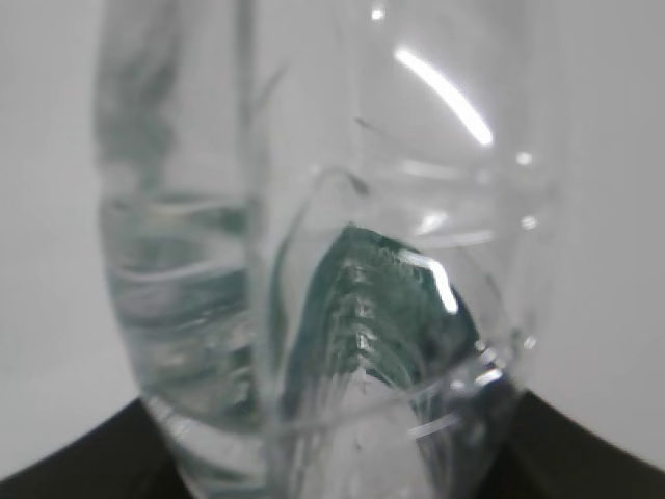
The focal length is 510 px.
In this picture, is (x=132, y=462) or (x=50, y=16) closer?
(x=132, y=462)

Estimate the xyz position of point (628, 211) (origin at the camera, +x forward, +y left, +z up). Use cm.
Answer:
(33.1, -18.8, 1.2)

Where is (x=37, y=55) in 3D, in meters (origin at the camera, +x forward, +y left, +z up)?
(0.259, 0.150, 0.088)

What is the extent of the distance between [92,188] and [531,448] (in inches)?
11.82

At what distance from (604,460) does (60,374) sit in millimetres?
293

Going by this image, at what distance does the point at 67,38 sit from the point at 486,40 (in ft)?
0.855

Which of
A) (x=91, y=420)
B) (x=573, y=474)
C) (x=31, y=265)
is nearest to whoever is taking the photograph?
(x=573, y=474)

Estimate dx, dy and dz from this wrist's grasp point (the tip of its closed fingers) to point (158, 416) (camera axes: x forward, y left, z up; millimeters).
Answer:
(-40, 27, -4)

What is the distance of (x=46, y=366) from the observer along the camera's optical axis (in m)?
0.273

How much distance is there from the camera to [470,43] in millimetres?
351

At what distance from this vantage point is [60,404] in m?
0.287

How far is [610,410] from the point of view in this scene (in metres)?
0.334

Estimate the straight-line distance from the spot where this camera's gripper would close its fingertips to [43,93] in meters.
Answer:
0.227

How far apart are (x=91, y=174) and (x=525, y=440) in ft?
0.986

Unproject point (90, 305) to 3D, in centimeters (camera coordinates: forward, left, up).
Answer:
(31.3, 14.9, -4.5)

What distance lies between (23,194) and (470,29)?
290mm

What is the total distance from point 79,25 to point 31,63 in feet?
0.171

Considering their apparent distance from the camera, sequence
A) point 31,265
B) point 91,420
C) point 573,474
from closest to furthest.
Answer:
point 573,474 < point 31,265 < point 91,420

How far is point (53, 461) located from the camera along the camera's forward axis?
67 mm

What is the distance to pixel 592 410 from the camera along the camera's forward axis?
1.103 ft

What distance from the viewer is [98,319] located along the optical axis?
321 millimetres

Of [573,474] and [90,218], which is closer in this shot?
[573,474]

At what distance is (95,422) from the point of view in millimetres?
322

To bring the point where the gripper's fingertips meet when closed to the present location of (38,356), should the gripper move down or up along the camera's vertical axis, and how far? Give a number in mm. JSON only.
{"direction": "down", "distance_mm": 40}

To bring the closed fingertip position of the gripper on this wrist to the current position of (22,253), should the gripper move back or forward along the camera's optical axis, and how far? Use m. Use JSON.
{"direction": "forward", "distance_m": 0.132}

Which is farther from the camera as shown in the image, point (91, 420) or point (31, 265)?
point (91, 420)

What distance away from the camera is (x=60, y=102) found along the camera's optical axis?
10.98 inches
